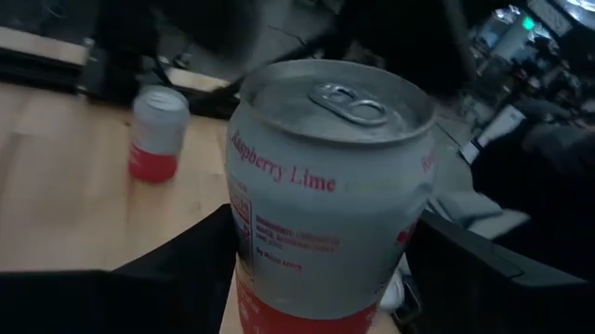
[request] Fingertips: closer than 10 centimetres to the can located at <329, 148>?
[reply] yes
